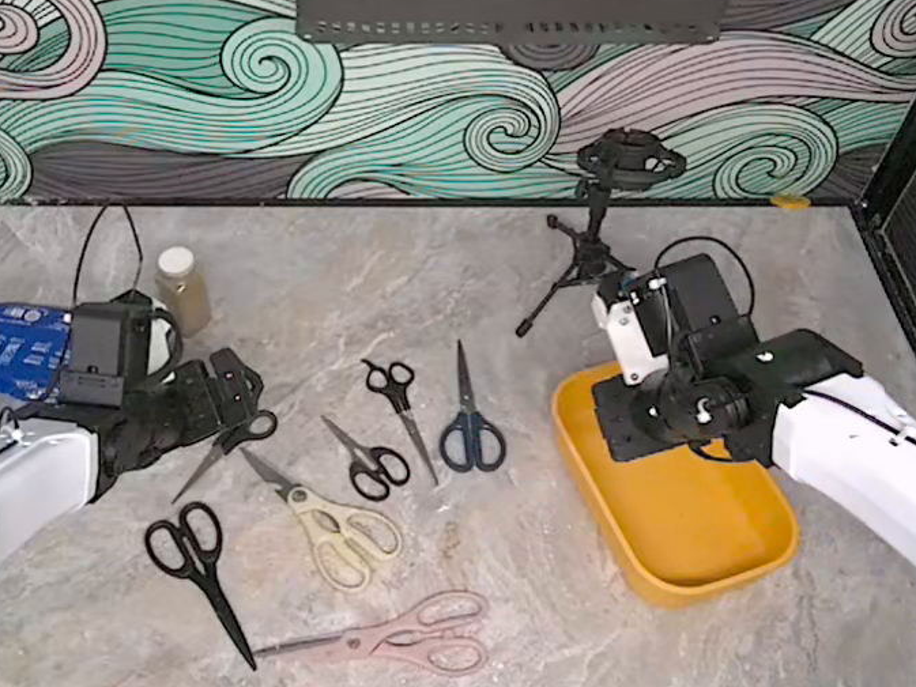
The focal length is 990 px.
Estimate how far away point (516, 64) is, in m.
1.137
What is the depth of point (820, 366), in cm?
60.3
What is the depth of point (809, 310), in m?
1.134
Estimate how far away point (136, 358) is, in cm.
77.7
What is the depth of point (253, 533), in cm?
95.5
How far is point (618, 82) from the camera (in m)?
1.153
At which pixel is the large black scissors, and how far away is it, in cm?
(189, 547), 94.0 cm
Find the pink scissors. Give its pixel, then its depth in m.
(425, 634), 0.885 m
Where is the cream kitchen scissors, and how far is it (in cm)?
(342, 540), 93.8 cm
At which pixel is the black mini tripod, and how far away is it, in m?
(624, 157), 0.886 m
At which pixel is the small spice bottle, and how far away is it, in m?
(185, 291), 1.048 m
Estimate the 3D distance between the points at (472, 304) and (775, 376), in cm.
55.1
